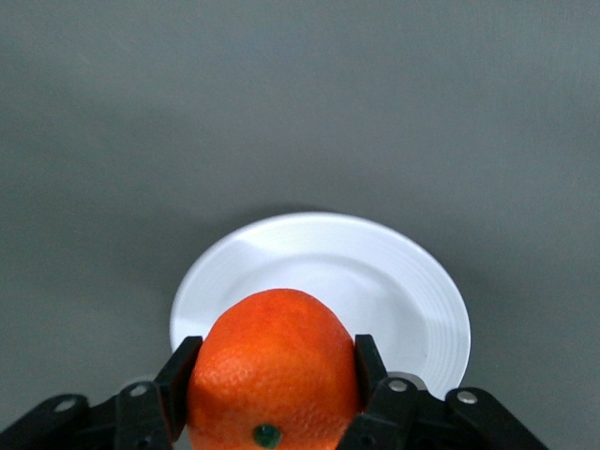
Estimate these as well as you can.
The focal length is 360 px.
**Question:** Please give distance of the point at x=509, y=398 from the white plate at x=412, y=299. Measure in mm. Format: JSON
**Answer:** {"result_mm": 153}

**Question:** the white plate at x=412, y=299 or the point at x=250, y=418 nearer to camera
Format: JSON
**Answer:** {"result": "point at x=250, y=418"}

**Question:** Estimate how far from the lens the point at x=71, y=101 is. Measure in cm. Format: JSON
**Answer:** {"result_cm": 24.8}

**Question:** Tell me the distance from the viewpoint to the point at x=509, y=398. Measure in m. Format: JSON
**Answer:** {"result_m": 0.317}

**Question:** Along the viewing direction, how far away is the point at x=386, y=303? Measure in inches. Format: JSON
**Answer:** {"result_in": 10.7}

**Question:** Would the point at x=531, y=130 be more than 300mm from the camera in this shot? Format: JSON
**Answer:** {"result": false}

